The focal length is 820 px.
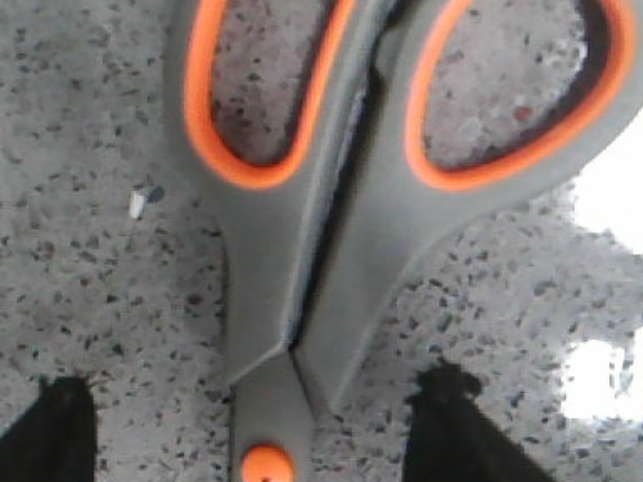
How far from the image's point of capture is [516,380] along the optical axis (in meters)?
0.157

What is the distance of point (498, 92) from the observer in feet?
0.482

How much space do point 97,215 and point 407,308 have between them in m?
0.062

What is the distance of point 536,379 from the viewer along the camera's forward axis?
0.156m

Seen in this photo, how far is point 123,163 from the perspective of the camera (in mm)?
155

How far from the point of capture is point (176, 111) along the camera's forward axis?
142 mm

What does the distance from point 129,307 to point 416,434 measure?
2.77 inches

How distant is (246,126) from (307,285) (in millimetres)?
31

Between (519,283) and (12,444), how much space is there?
0.311 ft

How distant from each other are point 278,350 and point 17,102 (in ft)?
0.225

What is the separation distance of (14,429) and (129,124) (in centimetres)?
7.3

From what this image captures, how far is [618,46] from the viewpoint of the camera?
135 millimetres

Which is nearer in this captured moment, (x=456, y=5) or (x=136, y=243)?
(x=456, y=5)

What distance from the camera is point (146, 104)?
0.500 feet

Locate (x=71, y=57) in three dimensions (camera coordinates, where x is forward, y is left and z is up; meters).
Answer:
(0.151, 0.047, 0.035)

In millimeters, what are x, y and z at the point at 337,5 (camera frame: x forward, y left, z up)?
(145, -3, 41)

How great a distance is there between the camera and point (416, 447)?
11.4cm

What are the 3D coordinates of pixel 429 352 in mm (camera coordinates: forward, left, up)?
(157, -20, -21)

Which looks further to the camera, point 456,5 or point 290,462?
point 290,462

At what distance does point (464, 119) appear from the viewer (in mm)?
148
